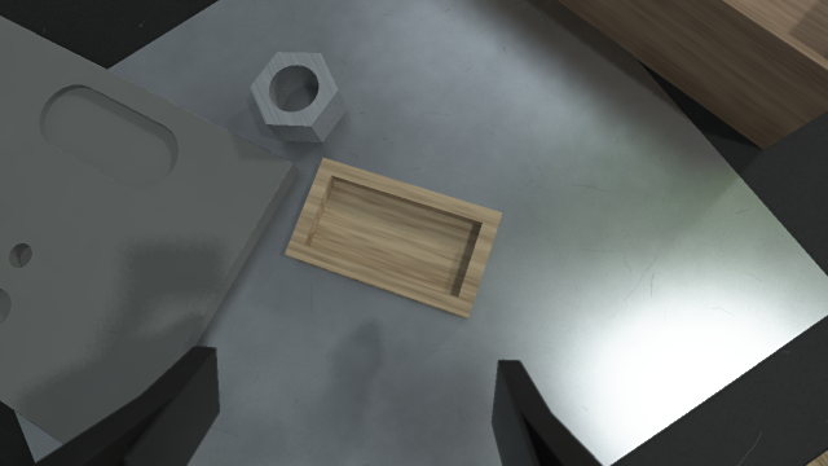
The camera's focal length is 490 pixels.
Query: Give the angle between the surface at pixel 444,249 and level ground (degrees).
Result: 0 degrees
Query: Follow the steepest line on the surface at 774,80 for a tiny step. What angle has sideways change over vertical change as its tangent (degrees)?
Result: 0 degrees
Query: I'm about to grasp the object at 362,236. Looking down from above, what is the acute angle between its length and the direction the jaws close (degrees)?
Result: 17 degrees
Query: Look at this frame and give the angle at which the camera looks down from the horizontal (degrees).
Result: 77 degrees
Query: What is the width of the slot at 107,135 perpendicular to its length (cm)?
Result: 4 centimeters
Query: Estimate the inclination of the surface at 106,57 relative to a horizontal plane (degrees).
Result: 0 degrees
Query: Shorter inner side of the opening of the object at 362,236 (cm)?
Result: 4 centimeters
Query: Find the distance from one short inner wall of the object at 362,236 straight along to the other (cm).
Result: 7 centimeters
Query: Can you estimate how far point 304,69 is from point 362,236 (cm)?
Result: 9 centimeters
